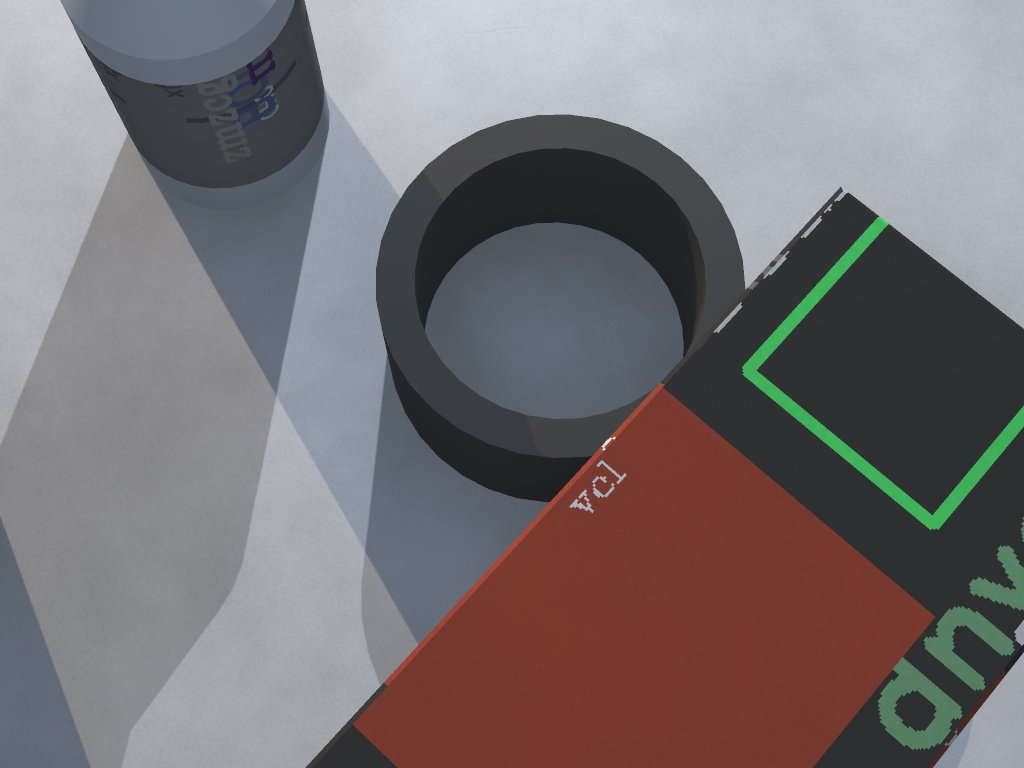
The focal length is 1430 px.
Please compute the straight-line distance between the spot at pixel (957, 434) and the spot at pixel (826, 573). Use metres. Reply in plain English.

roughly 0.028m

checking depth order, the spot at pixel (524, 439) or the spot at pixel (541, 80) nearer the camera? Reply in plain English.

Closer: the spot at pixel (524, 439)

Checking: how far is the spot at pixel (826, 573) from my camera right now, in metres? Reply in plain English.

Estimated at 0.192m.

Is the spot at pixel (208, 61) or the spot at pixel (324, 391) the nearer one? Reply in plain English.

The closer one is the spot at pixel (208, 61).

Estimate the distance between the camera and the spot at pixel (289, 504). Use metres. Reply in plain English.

Its depth is about 0.403m.

